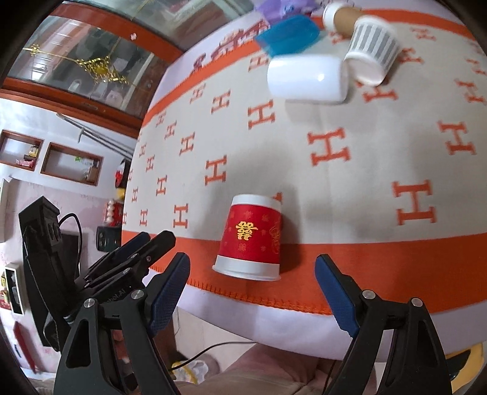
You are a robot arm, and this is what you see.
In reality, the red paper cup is 58 mm wide.
